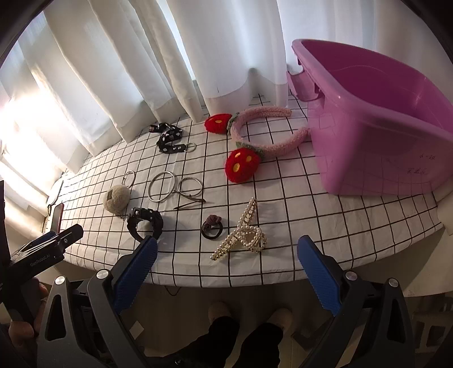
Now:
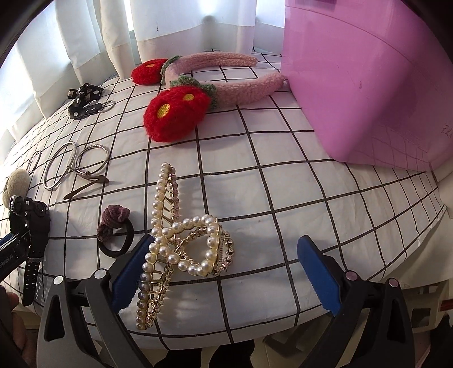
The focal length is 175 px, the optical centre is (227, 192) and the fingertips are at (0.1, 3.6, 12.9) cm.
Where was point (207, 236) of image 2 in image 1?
[254, 234]
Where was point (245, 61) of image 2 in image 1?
[283, 113]
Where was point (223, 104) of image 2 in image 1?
[268, 157]
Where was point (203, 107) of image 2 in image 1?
[257, 164]
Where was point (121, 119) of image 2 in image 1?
[205, 160]
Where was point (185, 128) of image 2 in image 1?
[248, 177]
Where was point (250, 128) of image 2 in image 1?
[282, 174]
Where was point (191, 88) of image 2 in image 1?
[249, 152]
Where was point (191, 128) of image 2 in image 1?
[251, 175]
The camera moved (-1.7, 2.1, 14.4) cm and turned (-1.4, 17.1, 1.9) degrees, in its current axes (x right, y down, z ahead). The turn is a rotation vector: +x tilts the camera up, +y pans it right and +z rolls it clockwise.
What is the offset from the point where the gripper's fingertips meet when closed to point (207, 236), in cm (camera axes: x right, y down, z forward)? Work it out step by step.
Same point in image 1: (254, 234)
Lens distortion: too large to triangulate
Depth by eye ≈ 11.2 cm
Right of the camera = (x − centre x) × depth / focal length = (207 − 227) × 11.2 / 175 = -1.3 cm
Down from the camera = (y − centre y) × depth / focal length = (236 − 192) × 11.2 / 175 = 2.8 cm
From the fingertips = (right, down, depth) − fingertips = (-1.3, 2.8, 11.2) − (0.1, 3.6, 12.9) = (-1.4, -0.8, -1.7) cm
If I closed now, would that point be between the fingertips? maybe
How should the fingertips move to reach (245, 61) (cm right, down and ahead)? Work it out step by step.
Same point in image 1: (283, 113)
Lens distortion: too large to triangulate
Depth by eye ≈ 22.0 cm
Right of the camera ≈ 2.9 cm
Down from the camera ≈ -20.9 cm
From the fingertips = (right, down, depth) − fingertips = (2.9, -20.9, 22.0) − (0.1, 3.6, 12.9) = (2.8, -24.5, 9.1) cm
If I closed now, would that point be between the fingertips? no
